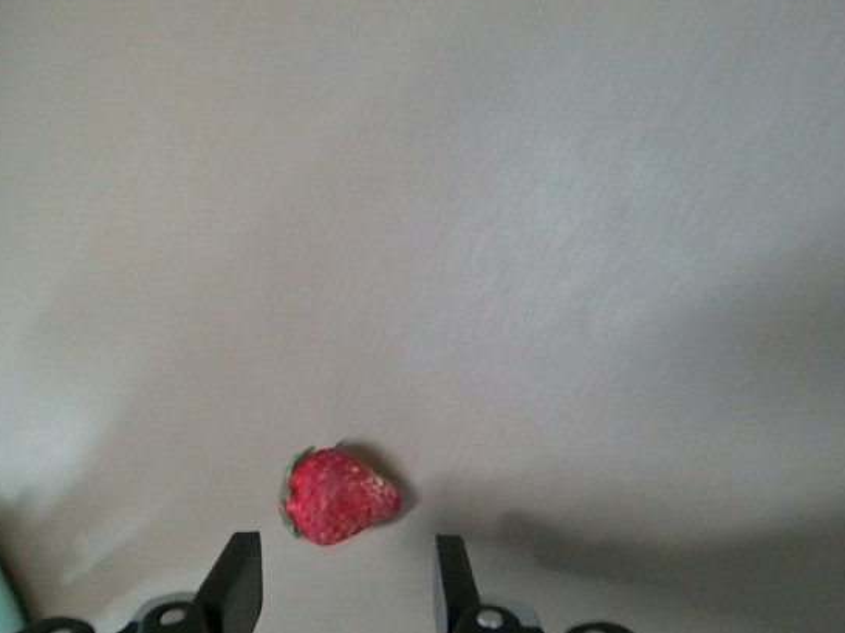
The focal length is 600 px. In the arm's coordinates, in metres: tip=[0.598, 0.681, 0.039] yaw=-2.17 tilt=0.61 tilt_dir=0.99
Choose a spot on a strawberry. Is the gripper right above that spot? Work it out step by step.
Strawberry: at (331, 497)
Spot straight below the gripper: (429, 515)
Offset right in the picture ~ -0.020 m
Offset up in the picture ~ 0.011 m
Picture right, in the arm's axes = (cos(yaw), sin(yaw)) = (cos(-2.17), sin(-2.17)) = (-0.564, -0.826)
Picture up, in the arm's axes = (-sin(yaw), cos(yaw)) = (0.826, -0.564)
Move = offset right * picture right + offset up * picture up = -0.020 * (-0.564, -0.826) + 0.011 * (0.826, -0.564) = (0.020, 0.010) m
Target = tip + move = (0.598, 0.681) + (0.020, 0.010) = (0.618, 0.691) m
Distance to move = sqrt(0.020**2 + 0.010**2) = 0.022 m
Lined up (within 0.02 m)? 0.022 >= 0.02, so no
